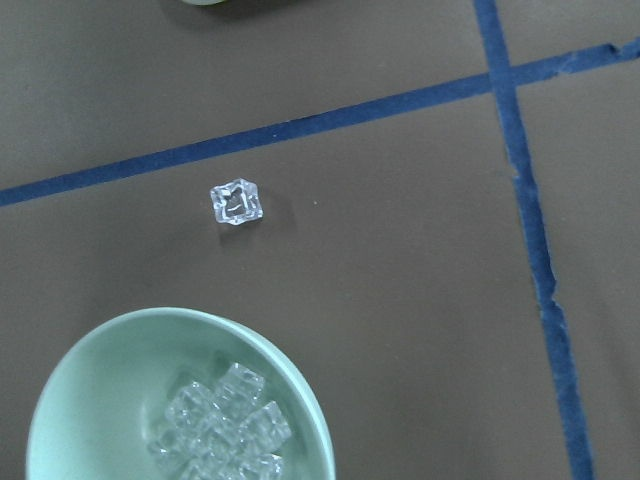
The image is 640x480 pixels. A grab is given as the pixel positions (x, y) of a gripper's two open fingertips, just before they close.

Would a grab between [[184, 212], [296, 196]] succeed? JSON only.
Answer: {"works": true}

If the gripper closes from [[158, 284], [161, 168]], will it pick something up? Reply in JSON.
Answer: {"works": false, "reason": "misses"}

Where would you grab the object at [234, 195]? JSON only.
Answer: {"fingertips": [[201, 211], [276, 196]]}

